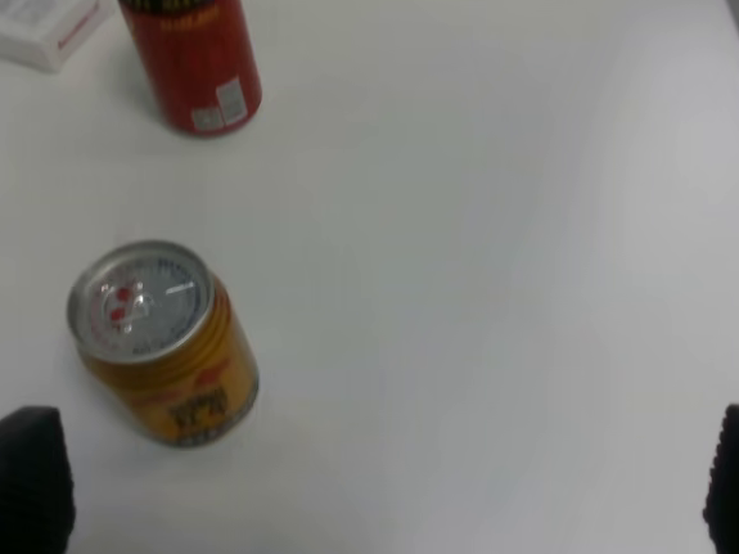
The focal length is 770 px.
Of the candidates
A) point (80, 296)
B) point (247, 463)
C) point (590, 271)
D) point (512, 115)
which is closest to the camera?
point (80, 296)

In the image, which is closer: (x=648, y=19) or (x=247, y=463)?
(x=247, y=463)

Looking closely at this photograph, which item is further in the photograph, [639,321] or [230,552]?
[639,321]

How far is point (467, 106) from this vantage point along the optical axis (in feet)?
1.62

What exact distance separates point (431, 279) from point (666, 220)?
137mm

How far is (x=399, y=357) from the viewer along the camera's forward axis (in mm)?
395

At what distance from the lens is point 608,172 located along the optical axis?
456 millimetres

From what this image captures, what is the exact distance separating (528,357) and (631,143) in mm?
164

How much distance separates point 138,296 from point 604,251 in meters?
0.25

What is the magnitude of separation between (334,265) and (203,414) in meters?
0.12

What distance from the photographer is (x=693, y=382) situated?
378mm

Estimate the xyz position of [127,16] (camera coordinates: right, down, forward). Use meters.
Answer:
(-0.131, -0.142, 0.424)

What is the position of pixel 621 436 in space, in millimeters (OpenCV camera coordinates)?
(118, 75, 365)

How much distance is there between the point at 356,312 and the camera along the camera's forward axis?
41.2 cm

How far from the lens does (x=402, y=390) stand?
0.39m

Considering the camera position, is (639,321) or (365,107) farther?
(365,107)

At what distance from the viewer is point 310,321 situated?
1.345 feet

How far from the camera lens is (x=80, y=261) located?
442 mm

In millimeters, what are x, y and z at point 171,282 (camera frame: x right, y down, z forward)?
(-79, 2, 311)

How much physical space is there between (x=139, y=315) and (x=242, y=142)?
0.21m

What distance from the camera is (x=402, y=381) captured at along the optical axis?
38.7cm

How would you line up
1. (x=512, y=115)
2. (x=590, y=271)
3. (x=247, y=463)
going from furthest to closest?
(x=512, y=115) → (x=590, y=271) → (x=247, y=463)

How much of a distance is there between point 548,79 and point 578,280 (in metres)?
0.16
